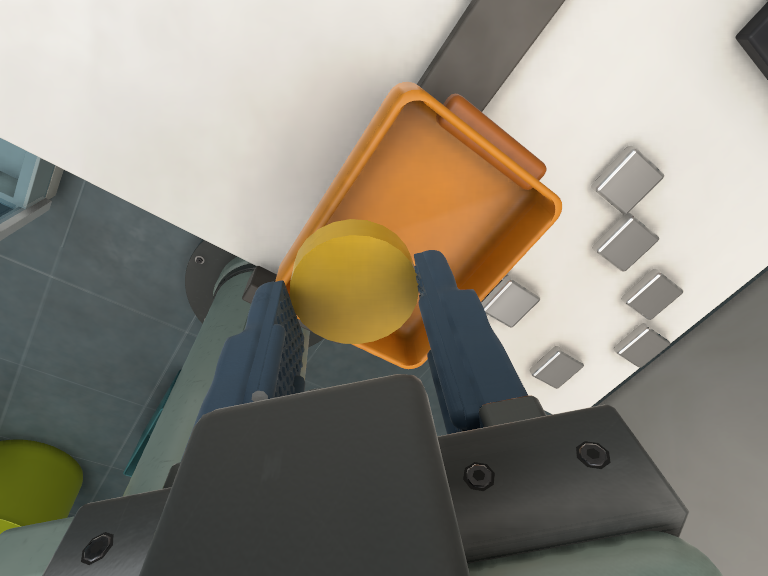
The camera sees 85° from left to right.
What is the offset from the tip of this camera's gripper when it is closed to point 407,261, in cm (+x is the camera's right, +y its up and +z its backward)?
(1.9, 1.3, 0.7)

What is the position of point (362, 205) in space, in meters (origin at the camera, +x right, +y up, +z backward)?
(-0.012, 0.045, -0.229)

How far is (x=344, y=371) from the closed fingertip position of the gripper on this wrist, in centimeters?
140.6

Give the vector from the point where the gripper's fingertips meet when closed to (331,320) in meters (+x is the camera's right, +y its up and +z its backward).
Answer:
(-0.010, -0.009, -0.003)

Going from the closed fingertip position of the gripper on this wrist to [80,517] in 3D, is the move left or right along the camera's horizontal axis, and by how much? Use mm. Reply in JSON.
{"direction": "left", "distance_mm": 41}

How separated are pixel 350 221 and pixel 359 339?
4.7 cm

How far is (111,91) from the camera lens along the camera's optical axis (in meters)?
0.241

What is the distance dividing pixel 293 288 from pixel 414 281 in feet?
0.146

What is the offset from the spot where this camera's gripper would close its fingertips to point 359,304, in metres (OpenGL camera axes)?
(0.001, -0.003, -0.001)

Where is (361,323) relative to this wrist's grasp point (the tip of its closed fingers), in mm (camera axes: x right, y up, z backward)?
(2, -10, -5)

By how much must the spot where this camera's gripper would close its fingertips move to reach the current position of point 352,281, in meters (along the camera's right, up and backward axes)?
(-0.001, 0.006, 0.005)

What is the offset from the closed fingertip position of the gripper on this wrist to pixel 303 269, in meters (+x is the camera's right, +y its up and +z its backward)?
(-0.018, 0.010, 0.009)

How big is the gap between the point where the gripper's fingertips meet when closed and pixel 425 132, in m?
0.103

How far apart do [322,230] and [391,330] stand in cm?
4.8

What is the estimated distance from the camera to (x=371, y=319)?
0.163 meters

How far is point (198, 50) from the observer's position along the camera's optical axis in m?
0.235

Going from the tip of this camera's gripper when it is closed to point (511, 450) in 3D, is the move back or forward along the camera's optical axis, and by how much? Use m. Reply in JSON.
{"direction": "back", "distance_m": 0.091}

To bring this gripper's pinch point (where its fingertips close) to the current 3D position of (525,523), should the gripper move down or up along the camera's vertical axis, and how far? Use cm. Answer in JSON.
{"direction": "down", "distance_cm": 2.9}

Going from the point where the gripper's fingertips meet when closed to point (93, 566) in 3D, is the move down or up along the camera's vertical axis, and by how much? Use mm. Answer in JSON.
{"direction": "down", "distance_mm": 39}

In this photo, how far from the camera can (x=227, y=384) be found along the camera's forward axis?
10.7 centimetres
